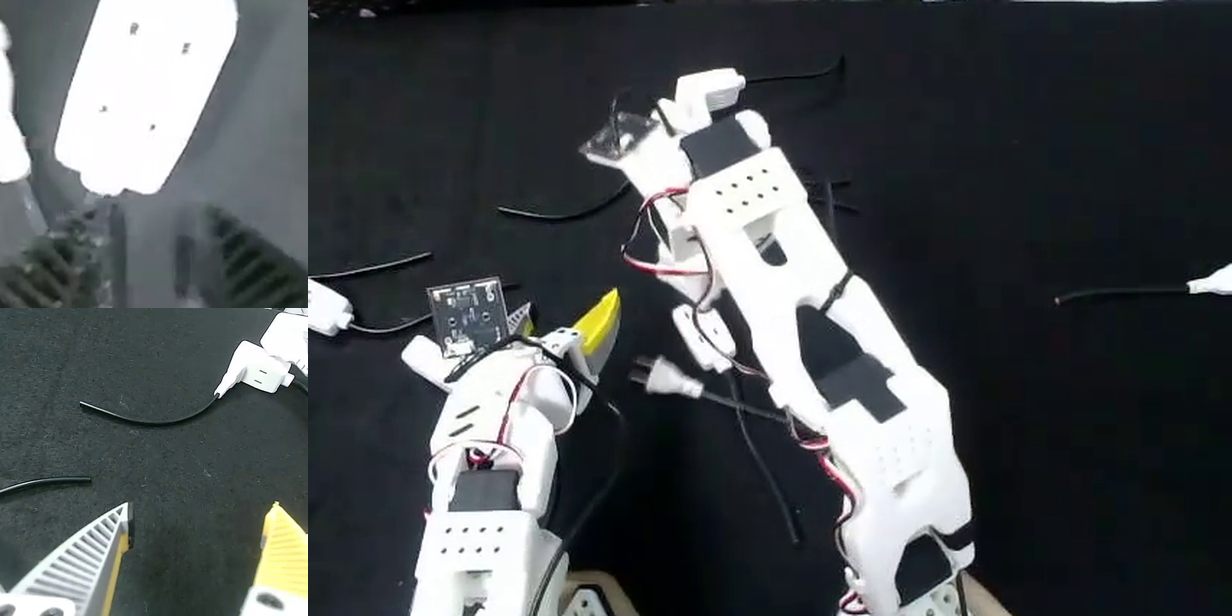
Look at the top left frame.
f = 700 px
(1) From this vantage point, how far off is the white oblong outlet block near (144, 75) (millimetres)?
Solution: I'd say 168 millimetres.
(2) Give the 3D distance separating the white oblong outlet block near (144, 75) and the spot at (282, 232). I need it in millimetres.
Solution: About 65 millimetres.
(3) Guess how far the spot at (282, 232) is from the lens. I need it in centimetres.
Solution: Estimated at 20.0 centimetres.
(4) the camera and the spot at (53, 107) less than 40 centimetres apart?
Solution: Yes.
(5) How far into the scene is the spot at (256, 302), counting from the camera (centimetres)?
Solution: 10.4 centimetres, roughly.
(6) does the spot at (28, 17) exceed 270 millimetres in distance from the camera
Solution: No.
